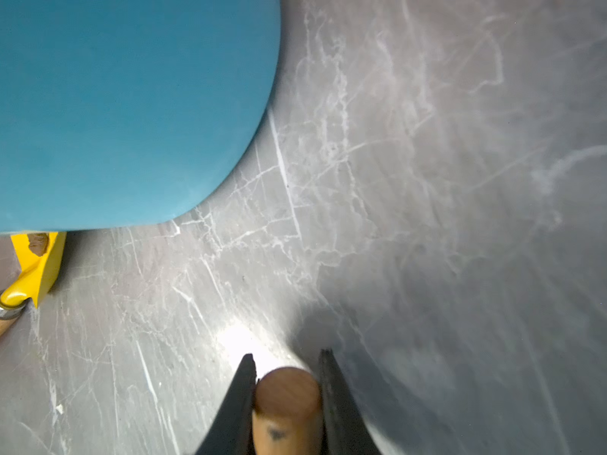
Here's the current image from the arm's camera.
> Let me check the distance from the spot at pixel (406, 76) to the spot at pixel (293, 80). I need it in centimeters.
Around 5 centimeters, point to point.
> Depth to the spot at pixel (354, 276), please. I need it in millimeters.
Roughly 102 millimeters from the viewpoint.
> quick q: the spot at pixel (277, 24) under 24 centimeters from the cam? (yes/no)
yes
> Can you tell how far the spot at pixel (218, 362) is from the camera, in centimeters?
12 centimeters or so.
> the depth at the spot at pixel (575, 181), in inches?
That's 3 inches.
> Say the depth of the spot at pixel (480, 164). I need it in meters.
The camera is 0.09 meters from the spot at pixel (480, 164).
